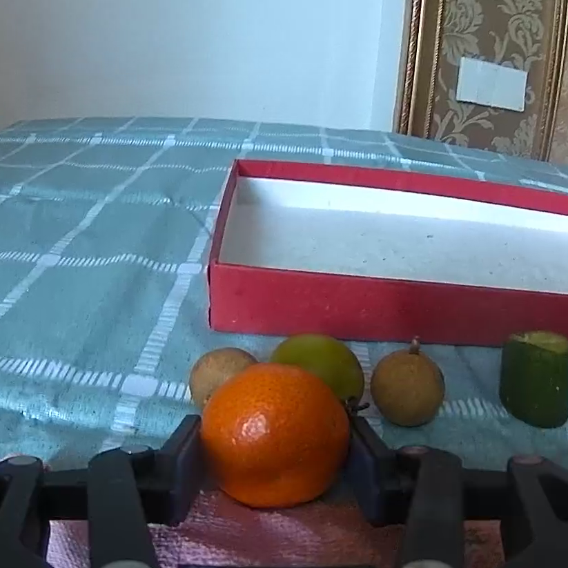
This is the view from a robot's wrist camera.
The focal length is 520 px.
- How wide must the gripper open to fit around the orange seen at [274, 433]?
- approx. 4 centimetres
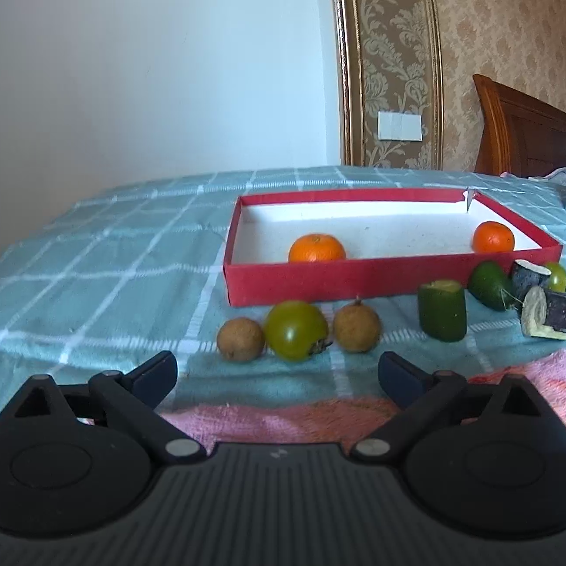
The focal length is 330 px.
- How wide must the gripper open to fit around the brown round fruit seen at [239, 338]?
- approx. 3 centimetres
